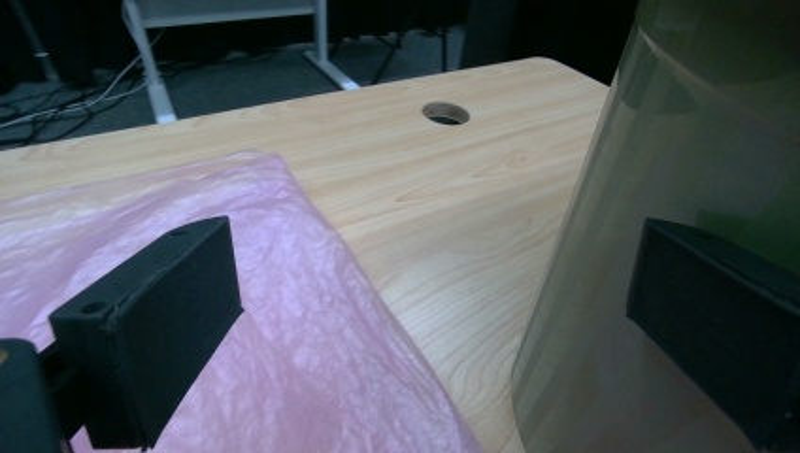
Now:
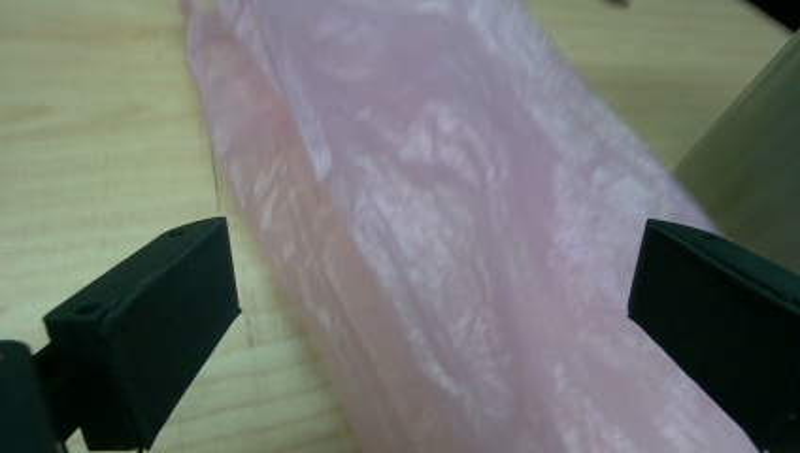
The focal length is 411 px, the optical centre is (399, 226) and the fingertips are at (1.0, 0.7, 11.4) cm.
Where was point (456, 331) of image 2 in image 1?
out of view
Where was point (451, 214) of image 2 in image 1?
out of view
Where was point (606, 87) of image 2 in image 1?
[435, 250]
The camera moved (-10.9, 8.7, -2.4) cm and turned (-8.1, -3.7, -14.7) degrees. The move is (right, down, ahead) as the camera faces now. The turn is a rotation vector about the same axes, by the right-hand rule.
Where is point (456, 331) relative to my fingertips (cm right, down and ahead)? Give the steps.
Same point in image 1: out of view, so can't triangulate
Estimated depth: about 15.5 cm
Right of the camera = (x - centre x) * depth / focal length = (456 - 399) * 15.5 / 411 = 2.1 cm
Down from the camera = (y - centre y) * depth / focal length = (331 - 226) * 15.5 / 411 = 4.0 cm
Offset = (right, down, depth) - fingertips = (2.1, 4.0, 15.5) - (1.0, 0.7, 11.4) = (1.1, 3.3, 4.1) cm
Is that point where the fingertips would close? no
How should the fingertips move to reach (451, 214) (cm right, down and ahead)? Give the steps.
Same point in image 1: out of view, so can't triangulate
Estimated depth: about 18.9 cm
Right of the camera = (x - centre x) * depth / focal length = (451 - 399) * 18.9 / 411 = 2.4 cm
Down from the camera = (y - centre y) * depth / focal length = (214 - 226) * 18.9 / 411 = -0.6 cm
Offset = (right, down, depth) - fingertips = (2.4, -0.6, 18.9) - (1.0, 0.7, 11.4) = (1.4, -1.3, 7.5) cm
Is that point where the fingertips would close? no
